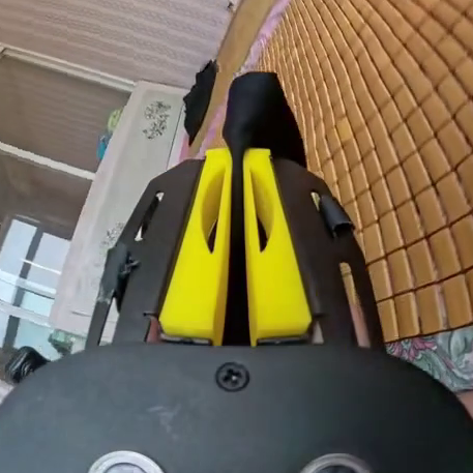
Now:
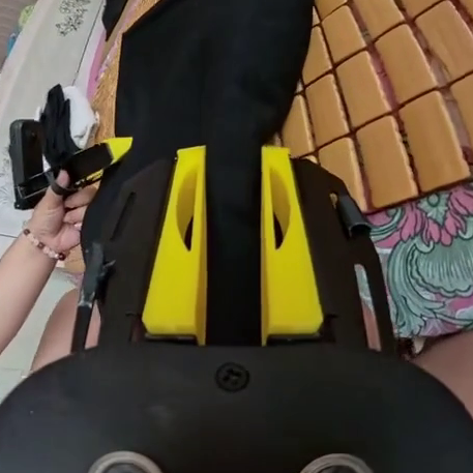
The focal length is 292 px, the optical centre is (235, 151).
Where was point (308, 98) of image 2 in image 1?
hidden
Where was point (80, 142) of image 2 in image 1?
hidden
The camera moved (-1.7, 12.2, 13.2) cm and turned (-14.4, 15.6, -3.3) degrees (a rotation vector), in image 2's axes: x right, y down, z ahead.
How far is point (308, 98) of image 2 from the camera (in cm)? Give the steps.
In image 1: hidden, so can't triangulate
Depth ≈ 16.2 cm
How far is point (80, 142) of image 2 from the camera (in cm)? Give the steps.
In image 1: hidden, so can't triangulate
Depth ≈ 89.6 cm
